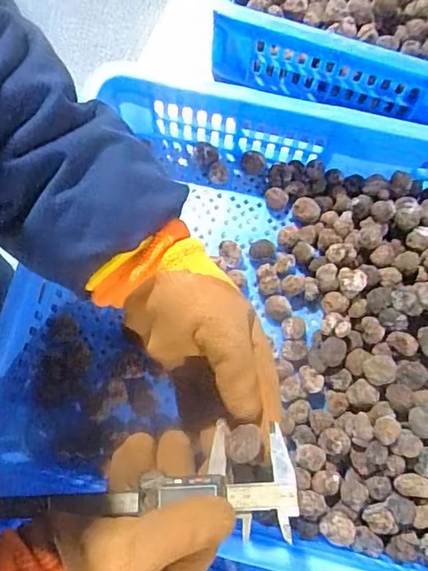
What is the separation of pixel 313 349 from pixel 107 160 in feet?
0.94

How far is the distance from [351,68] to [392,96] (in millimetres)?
57

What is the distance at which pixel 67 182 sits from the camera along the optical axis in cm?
30.6

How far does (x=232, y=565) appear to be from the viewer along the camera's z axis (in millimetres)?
462

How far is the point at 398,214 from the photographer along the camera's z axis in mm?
510

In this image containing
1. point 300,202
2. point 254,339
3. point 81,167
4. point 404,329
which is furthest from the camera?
point 300,202

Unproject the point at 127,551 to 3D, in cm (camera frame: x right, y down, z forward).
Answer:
(-4.9, 15.2, 27.9)

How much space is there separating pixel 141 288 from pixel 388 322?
0.848 ft

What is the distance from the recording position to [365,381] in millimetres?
473

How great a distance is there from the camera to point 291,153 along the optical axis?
549 mm

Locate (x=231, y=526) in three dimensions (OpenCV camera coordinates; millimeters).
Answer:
(10, 145, 298)

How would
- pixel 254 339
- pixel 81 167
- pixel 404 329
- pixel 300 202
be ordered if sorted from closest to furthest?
pixel 81 167 → pixel 254 339 → pixel 404 329 → pixel 300 202

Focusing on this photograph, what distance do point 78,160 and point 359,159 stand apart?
1.078 ft

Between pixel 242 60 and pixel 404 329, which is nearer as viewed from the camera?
pixel 404 329

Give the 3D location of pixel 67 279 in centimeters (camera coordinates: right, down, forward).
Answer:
(-10.5, -0.4, 35.3)

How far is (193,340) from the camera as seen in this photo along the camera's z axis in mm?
327

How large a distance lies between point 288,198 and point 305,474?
281 millimetres

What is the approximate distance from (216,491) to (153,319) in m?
0.12

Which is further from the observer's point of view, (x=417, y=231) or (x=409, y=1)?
(x=409, y=1)

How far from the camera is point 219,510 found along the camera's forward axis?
0.985 feet

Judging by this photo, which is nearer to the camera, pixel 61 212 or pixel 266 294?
pixel 61 212

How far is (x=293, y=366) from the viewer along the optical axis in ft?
1.62

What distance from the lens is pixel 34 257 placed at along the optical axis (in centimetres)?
34.3
